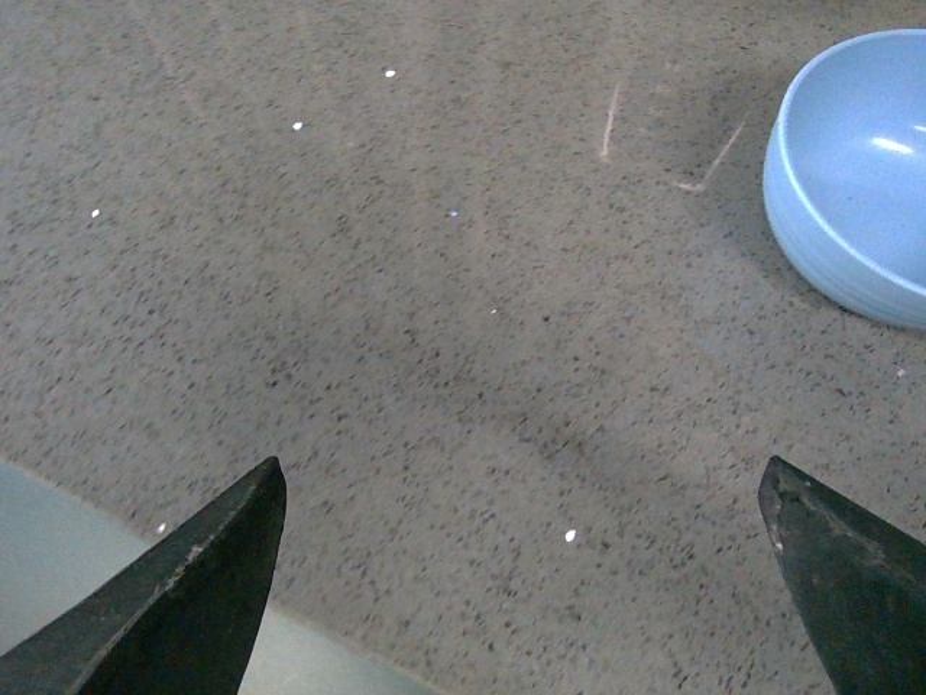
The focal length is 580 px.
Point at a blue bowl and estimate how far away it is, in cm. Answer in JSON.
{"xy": [847, 145], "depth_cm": 28.3}
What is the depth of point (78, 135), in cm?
30.0
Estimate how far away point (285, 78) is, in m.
0.315
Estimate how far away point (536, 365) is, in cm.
24.4
